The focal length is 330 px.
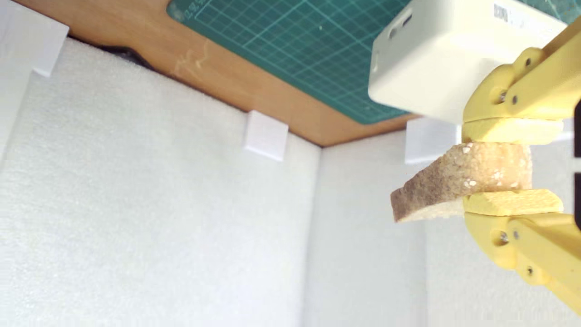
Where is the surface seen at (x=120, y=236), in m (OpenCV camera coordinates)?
(-0.191, 0.077, 0.406)

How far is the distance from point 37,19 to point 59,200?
0.678 ft

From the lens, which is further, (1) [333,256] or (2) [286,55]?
(1) [333,256]

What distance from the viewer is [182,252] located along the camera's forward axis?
0.45 meters

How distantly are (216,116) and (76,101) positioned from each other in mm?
178

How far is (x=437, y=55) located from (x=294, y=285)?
0.42 meters

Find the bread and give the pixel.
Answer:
[454,182]

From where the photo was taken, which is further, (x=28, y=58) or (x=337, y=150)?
(x=337, y=150)

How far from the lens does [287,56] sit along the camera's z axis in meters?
0.38

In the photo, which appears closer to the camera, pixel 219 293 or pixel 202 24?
pixel 202 24

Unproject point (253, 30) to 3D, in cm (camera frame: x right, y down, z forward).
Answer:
(-2.8, -14.5, 34.7)

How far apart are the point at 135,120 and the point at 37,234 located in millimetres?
168

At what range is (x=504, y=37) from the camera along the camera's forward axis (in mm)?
243

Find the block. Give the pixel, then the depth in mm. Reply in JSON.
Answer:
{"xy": [436, 59], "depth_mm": 255}

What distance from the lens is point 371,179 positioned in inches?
20.74

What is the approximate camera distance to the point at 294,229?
56.9cm

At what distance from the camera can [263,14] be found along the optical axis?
323mm

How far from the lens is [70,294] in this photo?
367 mm

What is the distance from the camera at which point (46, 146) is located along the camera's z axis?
1.225ft
